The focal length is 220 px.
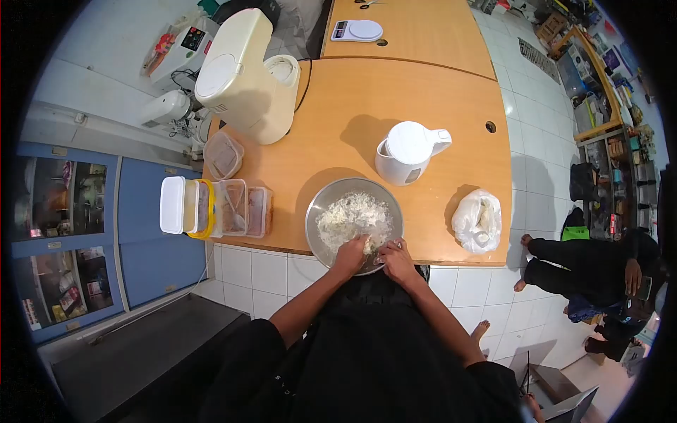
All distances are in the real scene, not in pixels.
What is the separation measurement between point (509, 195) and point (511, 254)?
3.251ft

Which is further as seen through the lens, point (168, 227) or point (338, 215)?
point (338, 215)

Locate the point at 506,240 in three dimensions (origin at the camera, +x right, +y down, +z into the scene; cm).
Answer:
(59.1, 7.5, 61.5)

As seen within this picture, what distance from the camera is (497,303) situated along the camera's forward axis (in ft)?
4.136

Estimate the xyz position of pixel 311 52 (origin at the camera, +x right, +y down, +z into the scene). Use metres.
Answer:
(-0.199, -1.073, 1.082)

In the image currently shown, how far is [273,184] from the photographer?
2.332 ft

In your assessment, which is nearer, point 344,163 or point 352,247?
point 352,247

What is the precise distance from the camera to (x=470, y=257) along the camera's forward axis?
626 mm

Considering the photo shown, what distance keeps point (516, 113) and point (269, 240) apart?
6.613 ft

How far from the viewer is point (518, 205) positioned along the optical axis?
1.213 meters

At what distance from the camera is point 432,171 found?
640 millimetres

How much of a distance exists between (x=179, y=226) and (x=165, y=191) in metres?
0.117

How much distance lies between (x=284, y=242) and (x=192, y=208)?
326 mm

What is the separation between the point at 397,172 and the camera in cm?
63.9

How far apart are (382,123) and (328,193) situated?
28.9 cm

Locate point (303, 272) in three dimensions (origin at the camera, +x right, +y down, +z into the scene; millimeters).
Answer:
(-271, 367, 1469)

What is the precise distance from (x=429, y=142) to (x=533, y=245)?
1.538 metres

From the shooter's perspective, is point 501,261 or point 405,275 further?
point 501,261

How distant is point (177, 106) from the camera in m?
0.842

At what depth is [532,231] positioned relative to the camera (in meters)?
1.202

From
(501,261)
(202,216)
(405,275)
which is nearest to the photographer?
(405,275)

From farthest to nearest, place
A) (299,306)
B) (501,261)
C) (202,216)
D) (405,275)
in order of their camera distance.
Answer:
(501,261) → (202,216) → (405,275) → (299,306)

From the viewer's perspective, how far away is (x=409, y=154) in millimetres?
452
